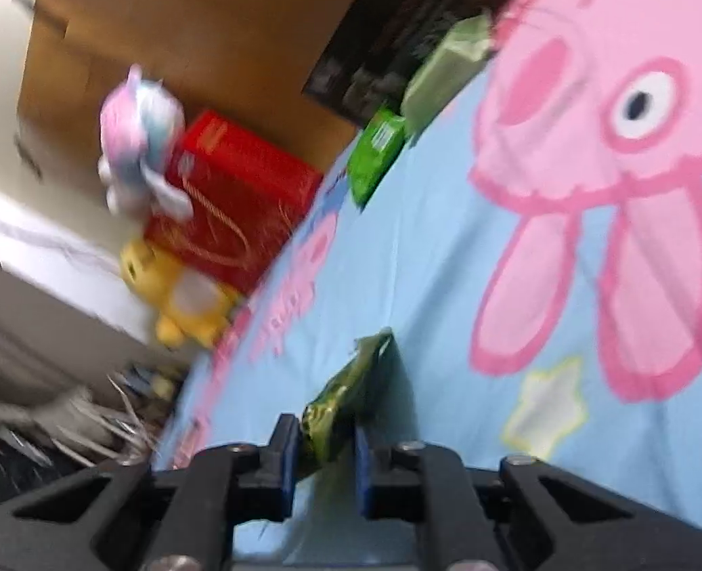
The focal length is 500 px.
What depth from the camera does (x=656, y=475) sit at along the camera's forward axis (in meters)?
0.076

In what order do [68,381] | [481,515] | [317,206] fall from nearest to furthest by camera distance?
[481,515]
[317,206]
[68,381]

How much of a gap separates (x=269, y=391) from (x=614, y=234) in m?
0.260

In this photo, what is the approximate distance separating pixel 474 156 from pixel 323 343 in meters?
0.130

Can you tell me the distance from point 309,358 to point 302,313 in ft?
0.236

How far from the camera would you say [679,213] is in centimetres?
9.1

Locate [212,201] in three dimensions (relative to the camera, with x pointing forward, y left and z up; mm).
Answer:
(660, 187, 115)

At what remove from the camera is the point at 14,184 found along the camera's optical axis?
2.858 feet

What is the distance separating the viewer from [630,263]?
101 millimetres

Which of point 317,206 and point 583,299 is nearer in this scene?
point 583,299

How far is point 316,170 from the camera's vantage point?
0.720 metres

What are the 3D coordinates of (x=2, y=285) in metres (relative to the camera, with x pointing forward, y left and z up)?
(0.905, 0.754, 0.006)

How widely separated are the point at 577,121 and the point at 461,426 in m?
0.099

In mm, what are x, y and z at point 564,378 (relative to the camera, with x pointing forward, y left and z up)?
(108, -50, -21)

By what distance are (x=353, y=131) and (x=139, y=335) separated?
1.966ft

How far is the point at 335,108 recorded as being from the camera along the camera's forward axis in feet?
1.360

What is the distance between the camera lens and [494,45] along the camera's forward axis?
0.809 feet

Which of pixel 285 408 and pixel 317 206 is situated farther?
pixel 317 206

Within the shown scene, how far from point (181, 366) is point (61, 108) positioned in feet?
1.784

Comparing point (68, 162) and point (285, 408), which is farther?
point (68, 162)

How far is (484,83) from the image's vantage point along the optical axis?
0.766ft

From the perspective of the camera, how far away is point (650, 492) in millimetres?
76

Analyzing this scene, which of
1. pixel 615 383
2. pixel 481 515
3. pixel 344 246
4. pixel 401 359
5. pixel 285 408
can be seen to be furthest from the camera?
pixel 344 246
